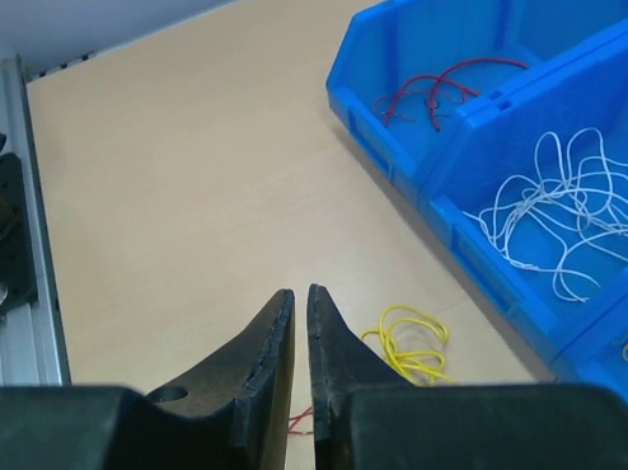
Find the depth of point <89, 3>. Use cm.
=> Its depth is about 64.4 cm.
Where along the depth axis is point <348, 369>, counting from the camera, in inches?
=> The camera is 3.3 in from point <348, 369>.
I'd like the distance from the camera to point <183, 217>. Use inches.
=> Roughly 18.8 in.
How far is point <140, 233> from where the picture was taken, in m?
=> Depth: 0.474 m.
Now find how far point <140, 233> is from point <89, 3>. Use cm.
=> Close to 36.5 cm.
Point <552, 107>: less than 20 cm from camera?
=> No
